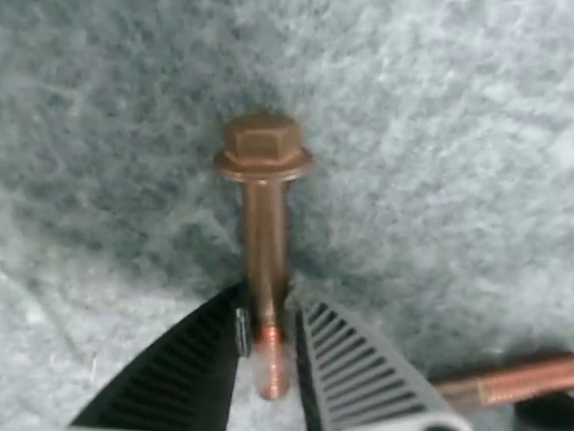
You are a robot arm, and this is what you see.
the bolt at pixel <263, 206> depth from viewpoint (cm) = 10.2
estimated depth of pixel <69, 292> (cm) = 12.3
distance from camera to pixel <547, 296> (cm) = 12.1
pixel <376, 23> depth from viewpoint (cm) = 9.8
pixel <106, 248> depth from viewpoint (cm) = 11.8
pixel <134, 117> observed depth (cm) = 10.6
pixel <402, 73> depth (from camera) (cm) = 10.2
